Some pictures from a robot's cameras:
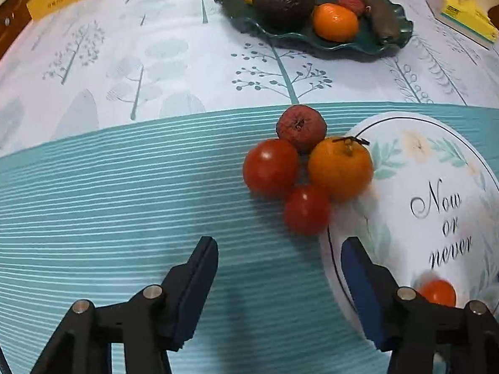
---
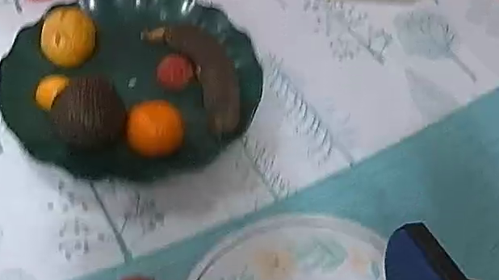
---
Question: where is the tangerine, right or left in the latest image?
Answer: left

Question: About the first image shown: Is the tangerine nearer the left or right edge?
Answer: right

